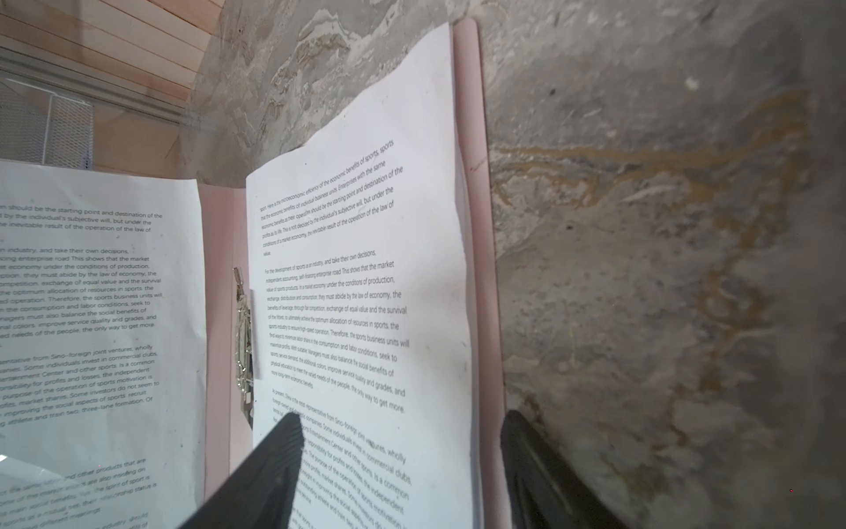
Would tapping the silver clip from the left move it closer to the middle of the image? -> yes
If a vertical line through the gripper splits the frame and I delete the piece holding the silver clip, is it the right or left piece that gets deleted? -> left
